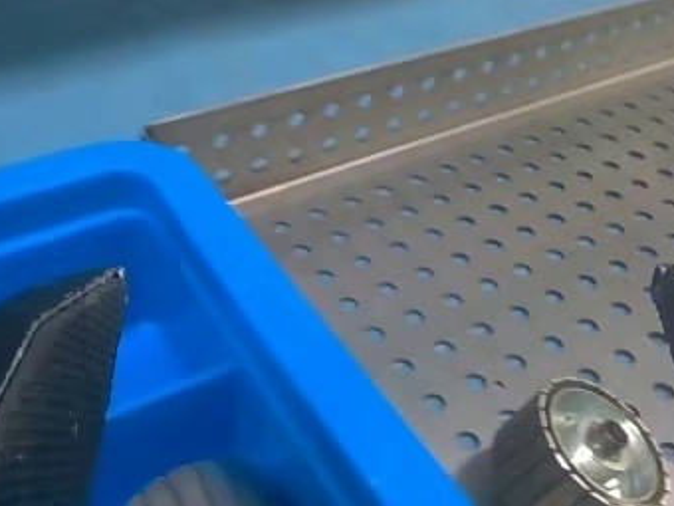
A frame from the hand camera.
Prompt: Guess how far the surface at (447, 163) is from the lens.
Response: 30.9 centimetres

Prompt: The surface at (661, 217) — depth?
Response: 28.9 centimetres

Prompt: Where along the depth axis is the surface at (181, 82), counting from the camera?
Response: 34.3 centimetres

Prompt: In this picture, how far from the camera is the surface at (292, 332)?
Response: 16.0 centimetres

